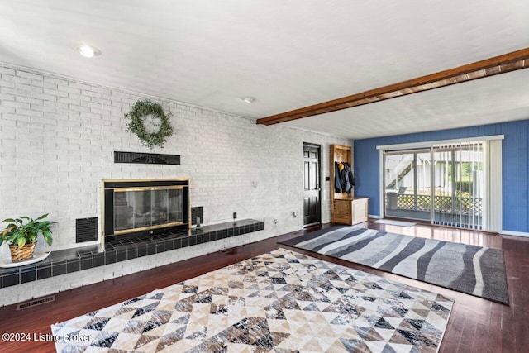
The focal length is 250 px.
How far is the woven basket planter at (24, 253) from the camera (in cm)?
248.7
